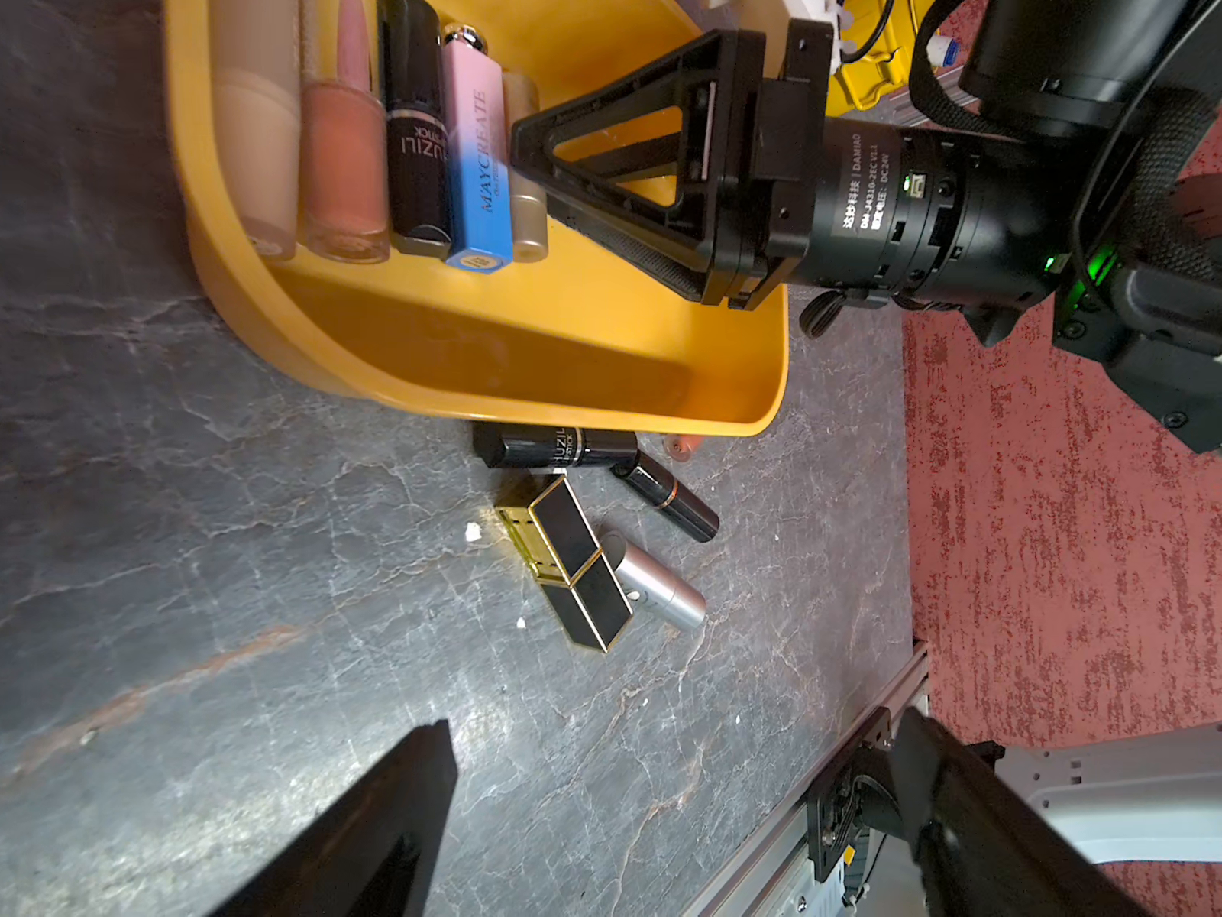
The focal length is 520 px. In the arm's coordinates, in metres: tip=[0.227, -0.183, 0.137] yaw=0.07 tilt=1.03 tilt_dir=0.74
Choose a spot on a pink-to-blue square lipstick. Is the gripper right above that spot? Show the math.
Pink-to-blue square lipstick: pixel (477, 159)
Going straight down, the gripper lands at: (371, 640)
Offset right in the picture ≈ 0.016 m
Offset up in the picture ≈ 0.158 m
Picture right, in the arm's axes = (cos(yaw), sin(yaw)) = (cos(0.07), sin(0.07)) = (0.998, 0.070)
Picture up, in the arm's axes = (-sin(yaw), cos(yaw)) = (-0.070, 0.998)
Move = offset right · picture right + offset up · picture up = 0.016 · (0.998, 0.070) + 0.158 · (-0.070, 0.998) = (0.005, 0.159) m
Target = tip + move = (0.227, -0.183) + (0.005, 0.159) = (0.232, -0.024) m
Distance to move = √(0.005² + 0.159²) = 0.159 m
Lined up (within 0.02 m)? 0.159 ≥ 0.02, so no
